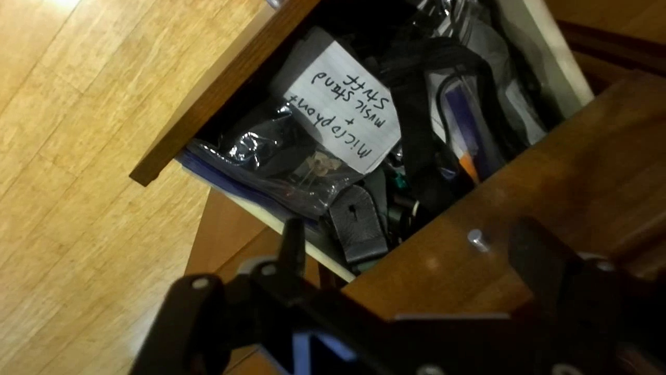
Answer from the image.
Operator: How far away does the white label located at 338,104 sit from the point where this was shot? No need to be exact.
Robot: 339mm.
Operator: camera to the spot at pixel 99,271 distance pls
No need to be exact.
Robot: 1538mm.
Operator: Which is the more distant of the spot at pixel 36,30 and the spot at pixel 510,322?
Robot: The spot at pixel 36,30.
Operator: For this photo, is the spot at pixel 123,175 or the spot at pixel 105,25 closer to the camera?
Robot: The spot at pixel 105,25.
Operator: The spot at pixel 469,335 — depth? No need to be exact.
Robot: 91mm.
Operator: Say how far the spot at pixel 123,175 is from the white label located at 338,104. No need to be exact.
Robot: 1241mm.
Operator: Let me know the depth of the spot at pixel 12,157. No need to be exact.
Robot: 1250mm.
